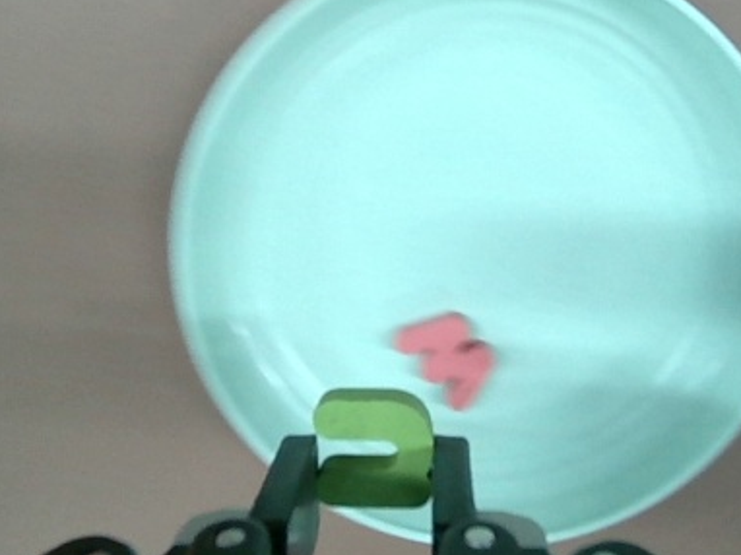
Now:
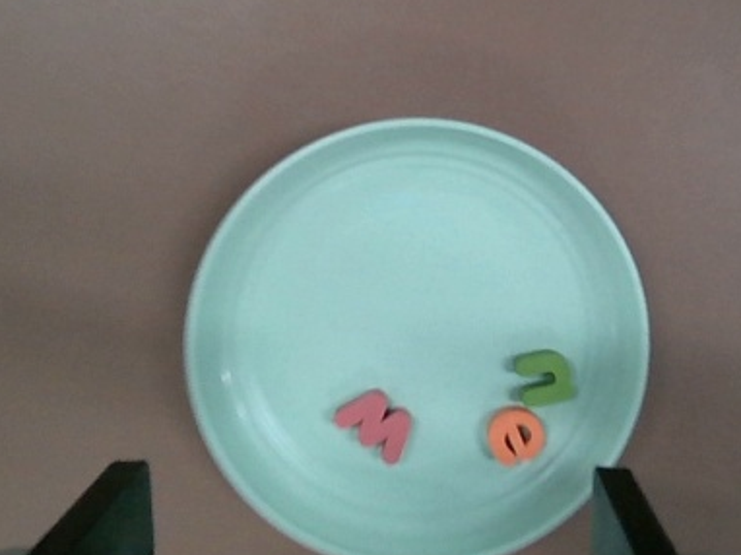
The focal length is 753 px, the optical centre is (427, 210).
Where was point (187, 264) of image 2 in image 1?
[171, 193]
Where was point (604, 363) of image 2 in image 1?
[738, 249]
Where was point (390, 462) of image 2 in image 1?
[469, 406]
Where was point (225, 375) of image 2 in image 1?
[240, 329]
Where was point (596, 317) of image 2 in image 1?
[723, 188]
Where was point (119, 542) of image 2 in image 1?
on the gripper
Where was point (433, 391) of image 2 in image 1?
[513, 313]
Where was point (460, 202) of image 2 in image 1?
[518, 57]
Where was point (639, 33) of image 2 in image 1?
out of view
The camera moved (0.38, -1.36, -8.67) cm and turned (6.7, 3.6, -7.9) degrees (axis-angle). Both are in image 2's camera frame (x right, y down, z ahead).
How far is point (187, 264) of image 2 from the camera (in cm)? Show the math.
Same point in image 1: (171, 193)
Lens distortion: small
Without the rotation = (171, 193) rotated by (-6.7, -3.6, 7.9) degrees = (115, 242)
Shift in x = 115 − 187 = -72 px
Pixels from centre = 115 − 427 = -312 px
Depth = (focal length × move right − pixels from centre × move ahead) ÷ shift = (753 × 0.38 − (-312) × (-8.67)) ÷ (-72) = (286.14 − 2705.04) ÷ (-72) = -2418.9 ÷ (-72) = 33.6 cm
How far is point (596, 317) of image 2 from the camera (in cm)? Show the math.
Same point in image 1: (723, 188)
Lens distortion: small
Without the rotation = (723, 188) rotated by (-6.7, -3.6, 7.9) degrees = (666, 313)
Shift in x = 666 − 596 = 70 px
Pixels from centre = 666 − 427 = 239 px
Depth = (focal length × move right − pixels from centre × move ahead) ÷ shift = (753 × 0.38 − 239 × (-8.67)) ÷ 70 = (286.14 − (-2072.13)) ÷ 70 = 2358.27 ÷ 70 = 33.7 cm
